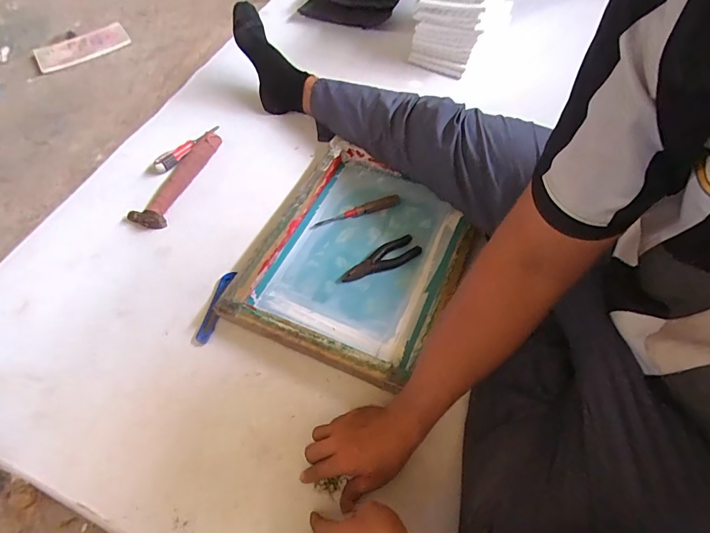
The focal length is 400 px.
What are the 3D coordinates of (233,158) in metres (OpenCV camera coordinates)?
(-0.255, -0.226, 0.841)

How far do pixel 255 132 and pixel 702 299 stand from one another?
2.667 ft

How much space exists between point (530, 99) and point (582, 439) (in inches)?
37.45

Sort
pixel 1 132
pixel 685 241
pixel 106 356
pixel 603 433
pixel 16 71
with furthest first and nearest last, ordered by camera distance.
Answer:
pixel 16 71 → pixel 1 132 → pixel 106 356 → pixel 603 433 → pixel 685 241

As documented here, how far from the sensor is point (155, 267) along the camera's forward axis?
2.349 ft

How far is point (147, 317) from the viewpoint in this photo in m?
0.664

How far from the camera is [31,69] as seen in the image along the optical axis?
1.071m

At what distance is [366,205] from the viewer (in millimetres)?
752

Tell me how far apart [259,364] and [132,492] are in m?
0.227

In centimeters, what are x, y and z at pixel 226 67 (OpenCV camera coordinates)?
(-32.5, -50.3, 101.2)

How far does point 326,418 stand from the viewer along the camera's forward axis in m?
0.564

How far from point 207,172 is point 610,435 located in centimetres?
78.2

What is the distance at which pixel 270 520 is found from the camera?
0.506 meters

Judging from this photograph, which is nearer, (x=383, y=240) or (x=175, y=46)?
(x=383, y=240)

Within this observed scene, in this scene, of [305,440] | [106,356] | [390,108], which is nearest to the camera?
[305,440]

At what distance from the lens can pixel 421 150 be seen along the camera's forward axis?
2.299 feet

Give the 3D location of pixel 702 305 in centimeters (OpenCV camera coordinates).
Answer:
(28.7, 3.2, 33.1)

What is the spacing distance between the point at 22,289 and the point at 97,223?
0.166 m

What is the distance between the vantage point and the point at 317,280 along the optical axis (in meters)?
0.686

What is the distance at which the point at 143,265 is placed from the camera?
0.719 meters

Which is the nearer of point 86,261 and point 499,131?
point 499,131

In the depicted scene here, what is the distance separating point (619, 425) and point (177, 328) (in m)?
0.618
